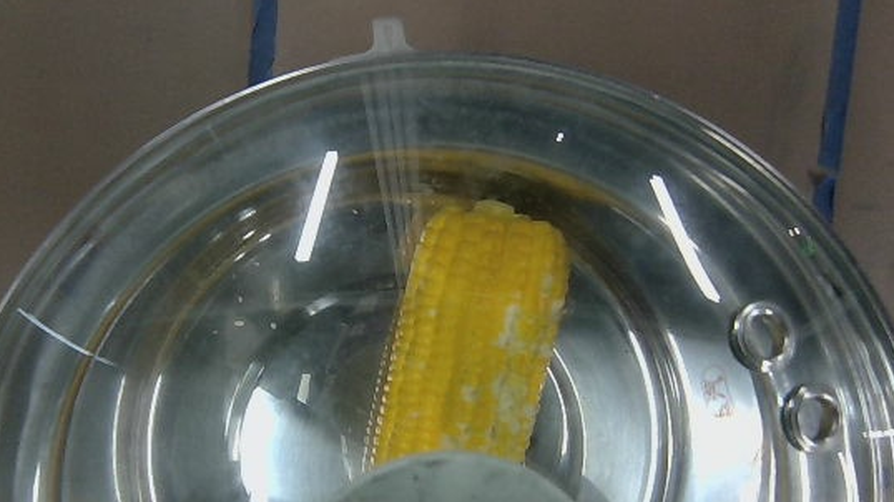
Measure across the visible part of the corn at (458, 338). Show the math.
Physical size ≈ 4.9 cm
Edge pixels: (395, 323), (547, 360)
Size in pixels = √((547 − 395)² + (360 − 323)²) = 156 px
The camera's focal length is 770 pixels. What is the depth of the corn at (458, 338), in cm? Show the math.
Depth = focal length × physical size / size in pixels = 770 × 4.9 / 156 = 24.2 cm
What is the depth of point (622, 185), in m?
0.20
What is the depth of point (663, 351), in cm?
25.8
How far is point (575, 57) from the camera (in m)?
0.32
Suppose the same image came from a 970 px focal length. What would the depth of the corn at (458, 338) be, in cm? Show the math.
Depth = focal length × physical size / size in pixels = 970 × 4.9 / 156 = 30.5 cm
